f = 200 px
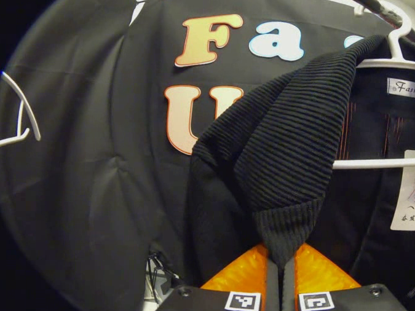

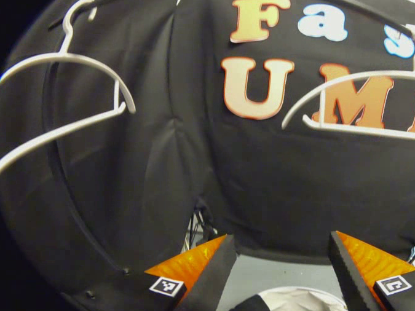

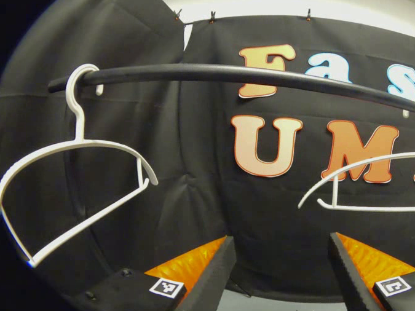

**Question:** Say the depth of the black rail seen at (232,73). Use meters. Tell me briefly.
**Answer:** About 0.167 m.

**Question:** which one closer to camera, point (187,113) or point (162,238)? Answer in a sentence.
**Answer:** That's point (162,238).

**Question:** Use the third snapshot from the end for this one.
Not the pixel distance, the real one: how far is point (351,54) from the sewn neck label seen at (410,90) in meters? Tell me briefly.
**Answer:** 0.062 m

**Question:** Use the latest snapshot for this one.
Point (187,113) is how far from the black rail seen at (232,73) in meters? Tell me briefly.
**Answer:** Close to 0.836 m.

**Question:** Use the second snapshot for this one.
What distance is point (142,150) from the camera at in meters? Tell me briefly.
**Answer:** 0.832 m, roughly.

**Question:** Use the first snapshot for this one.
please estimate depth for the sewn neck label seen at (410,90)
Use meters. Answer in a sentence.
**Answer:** It's about 0.079 m away.

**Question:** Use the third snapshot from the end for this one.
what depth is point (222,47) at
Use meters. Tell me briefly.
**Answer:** Estimated at 0.728 m.

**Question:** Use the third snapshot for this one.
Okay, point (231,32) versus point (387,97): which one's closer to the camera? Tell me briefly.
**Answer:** point (387,97)

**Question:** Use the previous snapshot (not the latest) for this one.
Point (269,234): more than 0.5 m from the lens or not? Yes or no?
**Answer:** Yes

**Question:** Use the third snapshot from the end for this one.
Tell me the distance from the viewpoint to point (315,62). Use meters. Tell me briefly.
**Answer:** Roughly 0.106 m.

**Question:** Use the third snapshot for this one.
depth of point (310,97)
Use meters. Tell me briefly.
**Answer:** Roughly 0.748 m.

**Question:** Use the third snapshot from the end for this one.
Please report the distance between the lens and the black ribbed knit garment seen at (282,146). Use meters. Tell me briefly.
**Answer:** Depth: 0.103 m.

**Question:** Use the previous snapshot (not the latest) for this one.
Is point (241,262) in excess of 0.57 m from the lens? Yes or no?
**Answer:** Yes

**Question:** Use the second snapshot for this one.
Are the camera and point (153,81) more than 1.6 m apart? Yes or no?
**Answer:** No

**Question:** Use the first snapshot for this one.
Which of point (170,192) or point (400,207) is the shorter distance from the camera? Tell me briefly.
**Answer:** Closer: point (400,207)

